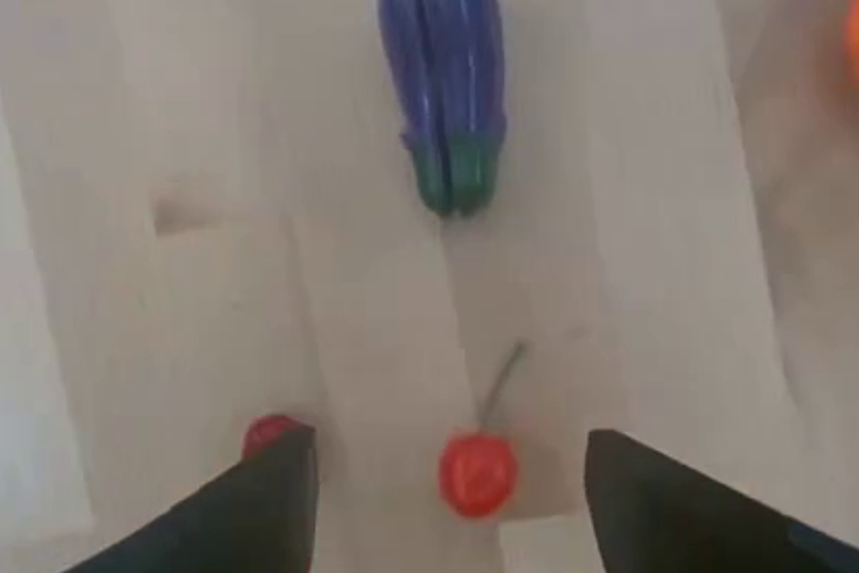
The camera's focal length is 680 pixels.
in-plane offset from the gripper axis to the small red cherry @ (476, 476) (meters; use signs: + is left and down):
(-0.012, 0.046)
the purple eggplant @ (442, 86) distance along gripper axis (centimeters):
9.8
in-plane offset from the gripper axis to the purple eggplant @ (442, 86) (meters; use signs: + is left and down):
(-0.001, -0.060)
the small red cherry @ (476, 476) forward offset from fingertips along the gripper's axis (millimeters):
74
